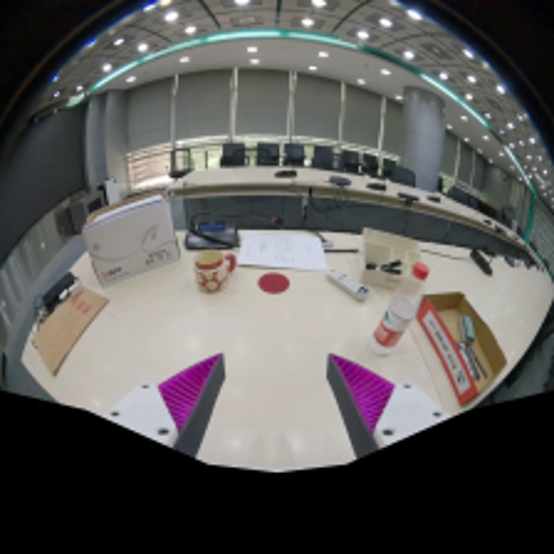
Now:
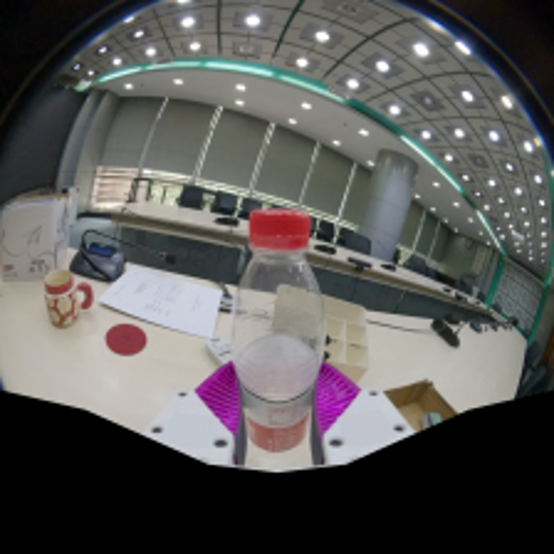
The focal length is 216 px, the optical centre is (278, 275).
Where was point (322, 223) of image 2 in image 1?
[365, 157]
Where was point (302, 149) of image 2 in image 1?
[330, 90]
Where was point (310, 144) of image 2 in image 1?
[336, 85]
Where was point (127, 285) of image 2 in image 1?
[251, 247]
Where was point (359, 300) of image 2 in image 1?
[412, 232]
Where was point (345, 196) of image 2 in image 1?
[381, 129]
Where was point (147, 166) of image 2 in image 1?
[179, 138]
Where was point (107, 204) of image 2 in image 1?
[148, 181]
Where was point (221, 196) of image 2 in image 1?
[262, 147]
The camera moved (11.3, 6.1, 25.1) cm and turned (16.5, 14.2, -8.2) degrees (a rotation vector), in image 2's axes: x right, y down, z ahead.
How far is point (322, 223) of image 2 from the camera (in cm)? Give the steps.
In image 1: (365, 157)
Lens distortion: too large to triangulate
Depth: about 552.4 cm
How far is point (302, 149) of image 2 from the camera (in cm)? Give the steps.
In image 1: (330, 90)
Lens distortion: too large to triangulate
Depth: about 476.3 cm
